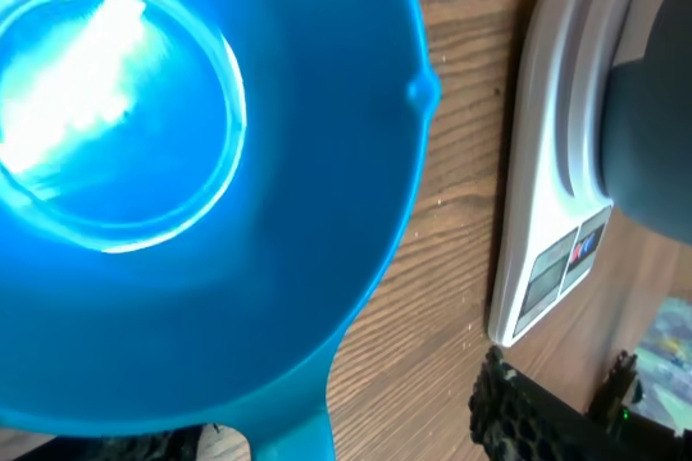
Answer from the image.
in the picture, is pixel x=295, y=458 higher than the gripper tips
no
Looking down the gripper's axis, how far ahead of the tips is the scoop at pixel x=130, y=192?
1.4 cm
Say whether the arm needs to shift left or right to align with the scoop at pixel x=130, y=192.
left
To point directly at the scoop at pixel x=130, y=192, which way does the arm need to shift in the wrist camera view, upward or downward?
up
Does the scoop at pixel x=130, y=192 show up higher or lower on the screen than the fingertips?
higher
